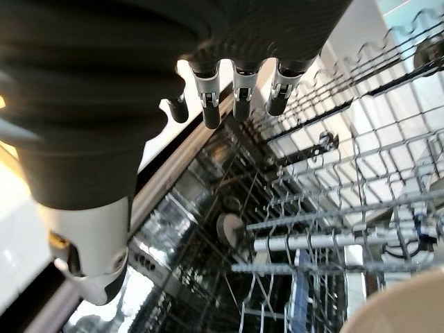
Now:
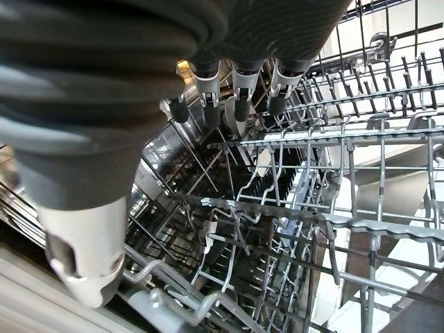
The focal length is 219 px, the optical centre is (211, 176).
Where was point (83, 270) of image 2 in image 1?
on the gripper
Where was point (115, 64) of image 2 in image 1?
on the gripper
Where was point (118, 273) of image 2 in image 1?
on the gripper
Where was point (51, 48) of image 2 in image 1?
on the gripper
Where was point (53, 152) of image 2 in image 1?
on the gripper
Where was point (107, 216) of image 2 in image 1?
on the gripper
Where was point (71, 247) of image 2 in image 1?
on the gripper
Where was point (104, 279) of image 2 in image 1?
on the gripper
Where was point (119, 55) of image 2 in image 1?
on the gripper
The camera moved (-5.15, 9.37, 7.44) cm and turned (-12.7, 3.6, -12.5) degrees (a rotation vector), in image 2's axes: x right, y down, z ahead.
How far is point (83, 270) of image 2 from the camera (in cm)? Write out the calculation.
Match in image 1: it moves with the camera, so can't triangulate
Depth ≈ 7.0 cm
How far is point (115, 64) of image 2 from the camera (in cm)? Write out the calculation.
Match in image 1: it moves with the camera, so can't triangulate
Depth ≈ 4.5 cm
